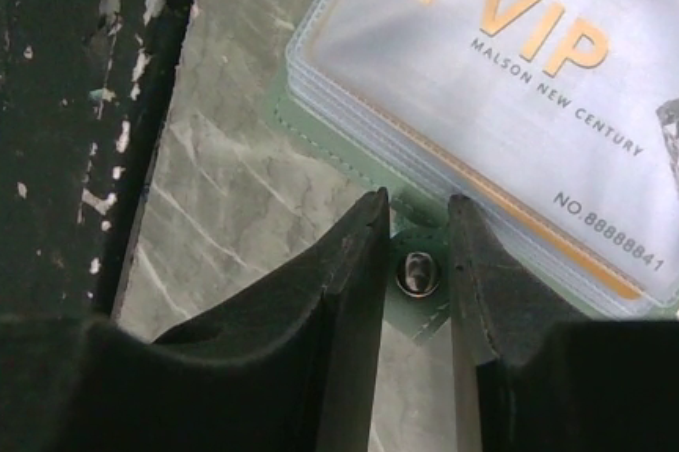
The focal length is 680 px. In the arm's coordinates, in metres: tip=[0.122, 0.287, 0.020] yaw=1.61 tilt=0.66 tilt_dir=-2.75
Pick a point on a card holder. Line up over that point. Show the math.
Card holder: pixel (612, 101)
Spot straight below the gripper: (419, 206)
Offset right in the image ≈ 0.041 m
Offset up in the image ≈ 0.027 m
Image right, in the arm's axes = (cos(yaw), sin(yaw)) = (cos(1.61), sin(1.61)) = (-0.039, 0.999)
Image up, in the arm's axes = (-sin(yaw), cos(yaw)) = (-0.999, -0.039)
Move = offset right · image right + offset up · image up = 0.041 · (-0.039, 0.999) + 0.027 · (-0.999, -0.039) = (-0.029, 0.040) m
Goal = tip + move = (0.122, 0.287) + (-0.029, 0.040) = (0.093, 0.327) m
Distance to move = √((-0.029)² + 0.040²) = 0.049 m
Already lined up (within 0.02 m)? 0.049 ≥ 0.02, so no
